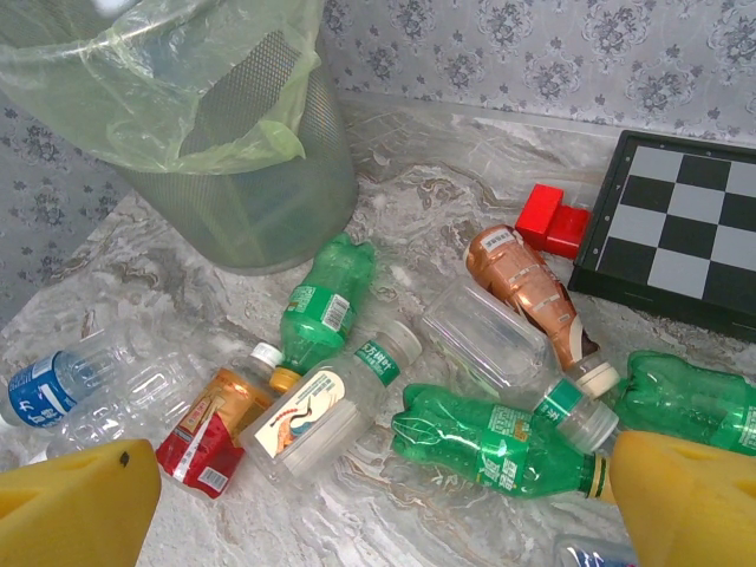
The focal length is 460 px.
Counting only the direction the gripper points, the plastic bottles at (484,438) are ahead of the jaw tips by 6.8in.
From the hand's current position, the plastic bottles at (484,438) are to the right.
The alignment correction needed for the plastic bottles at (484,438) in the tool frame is 2.9in right and 6.4in down.
